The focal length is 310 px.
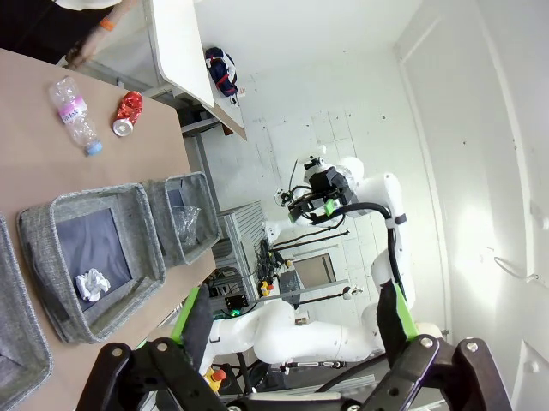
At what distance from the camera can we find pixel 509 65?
144.8cm

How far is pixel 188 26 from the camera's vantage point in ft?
4.44

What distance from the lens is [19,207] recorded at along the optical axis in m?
0.36

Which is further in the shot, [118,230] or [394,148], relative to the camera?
[394,148]

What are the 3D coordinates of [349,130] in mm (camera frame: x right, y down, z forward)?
(801, -900, 3316)

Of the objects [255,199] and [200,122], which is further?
[255,199]

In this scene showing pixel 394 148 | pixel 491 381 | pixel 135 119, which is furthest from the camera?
pixel 394 148

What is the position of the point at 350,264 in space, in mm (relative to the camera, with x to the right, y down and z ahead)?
(852, 614, 3533)

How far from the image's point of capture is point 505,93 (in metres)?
1.57

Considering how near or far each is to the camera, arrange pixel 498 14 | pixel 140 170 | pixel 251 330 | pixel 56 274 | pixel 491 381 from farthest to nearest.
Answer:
1. pixel 498 14
2. pixel 251 330
3. pixel 140 170
4. pixel 56 274
5. pixel 491 381

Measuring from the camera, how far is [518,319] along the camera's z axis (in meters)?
1.86

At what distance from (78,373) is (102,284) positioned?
0.16 m

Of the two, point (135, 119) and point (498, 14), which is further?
point (498, 14)

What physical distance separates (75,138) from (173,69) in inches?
28.33

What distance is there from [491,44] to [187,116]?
2.95 m

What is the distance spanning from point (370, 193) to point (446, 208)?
2.88 m

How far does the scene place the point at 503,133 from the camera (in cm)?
177.9

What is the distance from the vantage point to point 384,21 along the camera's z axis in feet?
8.09

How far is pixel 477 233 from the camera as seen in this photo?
2.50 m

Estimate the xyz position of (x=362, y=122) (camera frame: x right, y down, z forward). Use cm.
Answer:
(94.9, -100.1, 329.1)

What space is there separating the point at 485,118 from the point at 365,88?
5.124 feet

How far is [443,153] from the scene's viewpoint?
288.1 cm

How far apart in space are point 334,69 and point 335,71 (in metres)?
0.02
